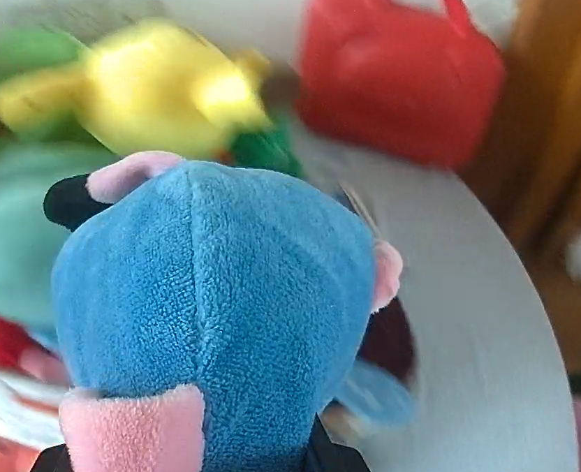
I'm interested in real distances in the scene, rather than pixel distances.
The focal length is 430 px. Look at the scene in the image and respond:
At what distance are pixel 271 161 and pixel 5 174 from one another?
0.303 m

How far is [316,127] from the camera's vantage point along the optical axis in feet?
2.222

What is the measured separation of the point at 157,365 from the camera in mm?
83

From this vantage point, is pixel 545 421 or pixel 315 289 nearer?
pixel 315 289

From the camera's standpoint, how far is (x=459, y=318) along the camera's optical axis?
1.574 feet

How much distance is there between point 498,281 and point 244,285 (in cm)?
53.7

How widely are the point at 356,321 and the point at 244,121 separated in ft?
0.666

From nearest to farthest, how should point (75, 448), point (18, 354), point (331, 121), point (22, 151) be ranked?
point (75, 448) → point (18, 354) → point (22, 151) → point (331, 121)

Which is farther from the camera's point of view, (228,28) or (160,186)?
(228,28)

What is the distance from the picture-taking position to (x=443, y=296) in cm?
49.9

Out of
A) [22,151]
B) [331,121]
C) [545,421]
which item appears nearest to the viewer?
[22,151]

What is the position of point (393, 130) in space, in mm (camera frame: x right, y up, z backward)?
(161, 161, -635)

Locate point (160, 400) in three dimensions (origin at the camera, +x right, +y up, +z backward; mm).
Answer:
(-25, -32, -77)

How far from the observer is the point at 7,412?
0.682ft

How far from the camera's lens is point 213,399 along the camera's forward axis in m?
0.085

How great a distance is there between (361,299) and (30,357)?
0.858 feet

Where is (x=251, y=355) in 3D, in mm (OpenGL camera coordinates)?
(-8, -26, -91)

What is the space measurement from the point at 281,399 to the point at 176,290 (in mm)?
35

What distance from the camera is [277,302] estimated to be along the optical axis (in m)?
0.098

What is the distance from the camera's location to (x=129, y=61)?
30.2 cm

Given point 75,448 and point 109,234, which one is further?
point 109,234

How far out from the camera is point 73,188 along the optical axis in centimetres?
13.7

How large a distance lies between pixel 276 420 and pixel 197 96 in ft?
0.876
